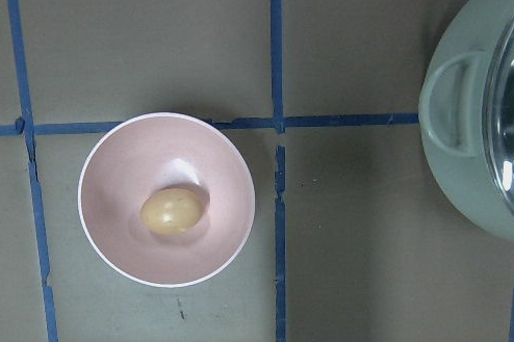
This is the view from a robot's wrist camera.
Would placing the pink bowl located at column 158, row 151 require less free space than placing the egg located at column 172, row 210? no
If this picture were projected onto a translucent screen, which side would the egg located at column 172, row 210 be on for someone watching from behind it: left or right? right
